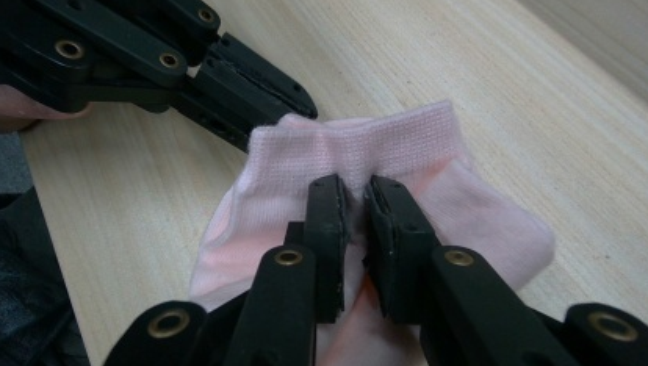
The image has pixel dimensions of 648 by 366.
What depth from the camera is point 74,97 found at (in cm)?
8.7

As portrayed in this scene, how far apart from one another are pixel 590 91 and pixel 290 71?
0.118 meters

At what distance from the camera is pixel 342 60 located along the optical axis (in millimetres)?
146

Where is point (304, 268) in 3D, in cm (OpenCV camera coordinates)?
(-0.4, 1.6, 6.2)

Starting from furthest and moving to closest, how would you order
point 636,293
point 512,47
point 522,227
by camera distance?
1. point 512,47
2. point 636,293
3. point 522,227

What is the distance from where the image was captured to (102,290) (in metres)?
0.124

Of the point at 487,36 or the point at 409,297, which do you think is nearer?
the point at 409,297

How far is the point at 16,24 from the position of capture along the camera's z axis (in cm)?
7.5

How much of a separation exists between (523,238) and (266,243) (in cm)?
6.7

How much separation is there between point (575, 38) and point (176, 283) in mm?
182

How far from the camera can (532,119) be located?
127mm

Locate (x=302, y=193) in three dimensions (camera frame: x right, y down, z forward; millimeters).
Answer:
(-6, 3, 94)

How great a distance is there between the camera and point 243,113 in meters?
0.106

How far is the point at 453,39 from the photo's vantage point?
14.3cm

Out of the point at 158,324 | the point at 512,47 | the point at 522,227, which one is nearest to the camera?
the point at 158,324

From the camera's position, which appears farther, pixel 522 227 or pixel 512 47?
pixel 512 47

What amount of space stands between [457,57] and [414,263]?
105 mm

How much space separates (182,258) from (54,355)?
13.5cm

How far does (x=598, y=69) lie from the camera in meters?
0.131

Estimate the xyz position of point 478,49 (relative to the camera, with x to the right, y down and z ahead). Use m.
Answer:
(0.064, -0.055, 0.140)

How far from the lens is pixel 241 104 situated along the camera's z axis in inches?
4.10

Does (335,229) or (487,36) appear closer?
(335,229)

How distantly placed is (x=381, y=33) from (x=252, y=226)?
0.104 meters
